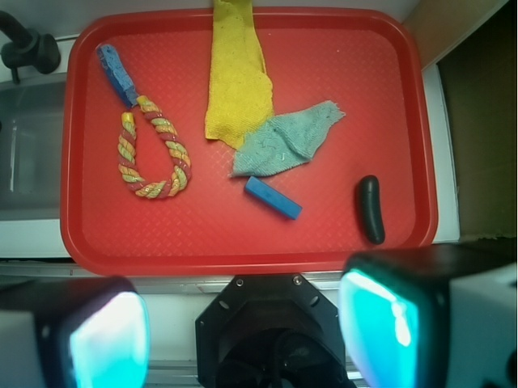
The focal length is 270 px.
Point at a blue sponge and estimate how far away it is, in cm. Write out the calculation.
Location: (117, 73)
Edge pixels: (102, 45), (133, 105)
Size in the image = sqrt((133 - 102)^2 + (105 - 45)^2) = 68 px
True size ≈ 7.6 cm
Distance = focal length * true size / size in the image = 270 * 7.6 / 68 = 30.2 cm
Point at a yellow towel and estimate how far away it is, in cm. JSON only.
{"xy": [235, 80], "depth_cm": 29.1}
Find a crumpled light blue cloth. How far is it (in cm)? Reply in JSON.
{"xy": [287, 141], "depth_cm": 28.7}
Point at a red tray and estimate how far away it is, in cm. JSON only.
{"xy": [243, 260], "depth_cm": 28.3}
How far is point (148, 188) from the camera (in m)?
0.28
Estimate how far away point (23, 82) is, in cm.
30.4
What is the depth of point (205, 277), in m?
0.29
